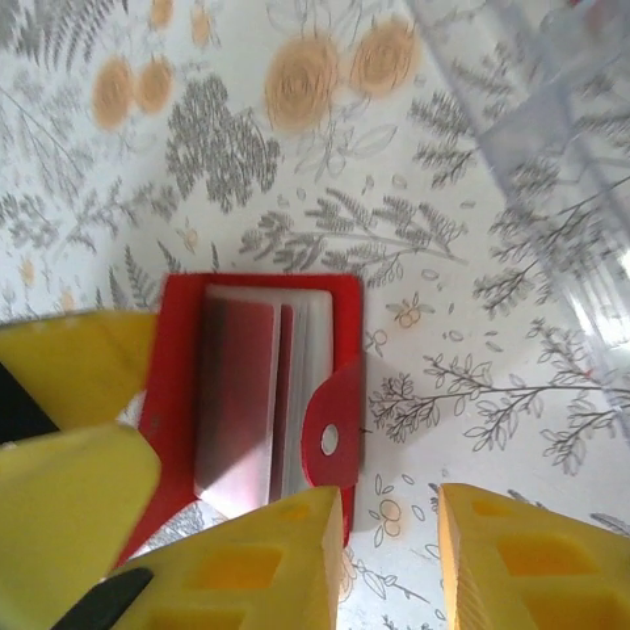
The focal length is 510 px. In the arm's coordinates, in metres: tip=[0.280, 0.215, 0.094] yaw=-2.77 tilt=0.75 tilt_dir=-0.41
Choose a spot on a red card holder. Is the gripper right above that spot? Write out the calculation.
Red card holder: at (168, 412)
Where the gripper would land: (531, 438)
Offset right in the picture ≈ -0.131 m
Offset up in the picture ≈ 0.006 m
Picture right, in the arm's axes = (cos(yaw), sin(yaw)) = (cos(-2.77), sin(-2.77)) = (-0.932, -0.363)
Picture up, in the arm's axes = (-sin(yaw), cos(yaw)) = (0.363, -0.932)
Move = offset right * picture right + offset up * picture up = -0.131 * (-0.932, -0.363) + 0.006 * (0.363, -0.932) = (0.124, 0.042) m
New position = tip + move = (0.280, 0.215) + (0.124, 0.042) = (0.404, 0.257) m
Length of the move = sqrt(0.124^2 + 0.042^2) = 0.131 m
Lined up (within 0.02 m)? 0.131 >= 0.02, so no
